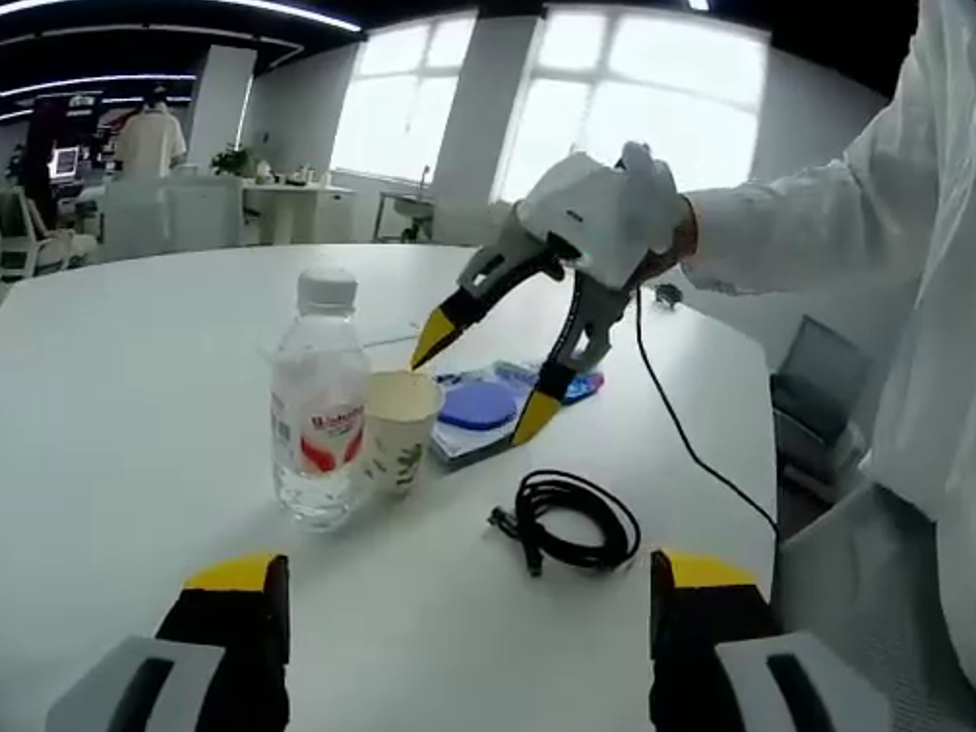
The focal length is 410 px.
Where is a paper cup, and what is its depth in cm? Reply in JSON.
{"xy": [405, 401], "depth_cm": 31.1}
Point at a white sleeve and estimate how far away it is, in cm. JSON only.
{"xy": [765, 227], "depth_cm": 22.0}
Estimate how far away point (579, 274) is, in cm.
25.4
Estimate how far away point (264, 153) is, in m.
4.94
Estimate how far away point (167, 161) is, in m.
1.74
